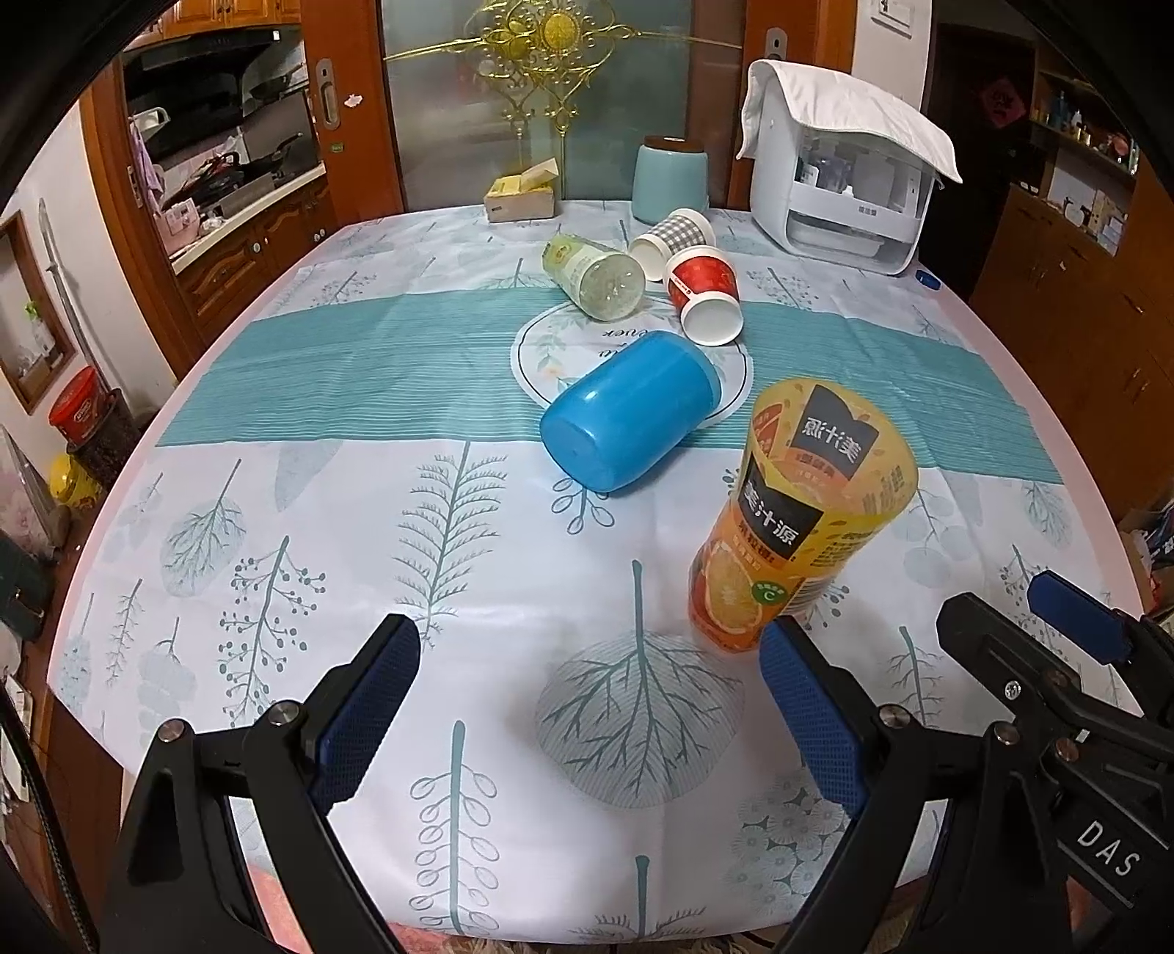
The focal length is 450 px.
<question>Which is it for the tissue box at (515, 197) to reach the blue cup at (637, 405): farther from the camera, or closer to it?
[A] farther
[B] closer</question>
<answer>[B] closer</answer>
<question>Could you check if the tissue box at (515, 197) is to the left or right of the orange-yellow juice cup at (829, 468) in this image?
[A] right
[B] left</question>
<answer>[B] left</answer>
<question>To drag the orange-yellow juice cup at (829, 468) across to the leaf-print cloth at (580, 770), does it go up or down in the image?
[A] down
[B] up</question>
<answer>[A] down</answer>
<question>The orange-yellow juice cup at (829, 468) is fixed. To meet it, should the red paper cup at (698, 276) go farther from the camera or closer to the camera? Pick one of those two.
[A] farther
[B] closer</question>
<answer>[B] closer</answer>
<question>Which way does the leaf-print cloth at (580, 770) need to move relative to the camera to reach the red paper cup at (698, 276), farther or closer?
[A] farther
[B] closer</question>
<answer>[A] farther</answer>
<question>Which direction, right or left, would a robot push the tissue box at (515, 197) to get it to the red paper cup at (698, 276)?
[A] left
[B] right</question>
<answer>[B] right</answer>
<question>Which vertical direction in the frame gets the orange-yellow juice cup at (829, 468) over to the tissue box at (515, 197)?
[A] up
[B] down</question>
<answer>[A] up</answer>
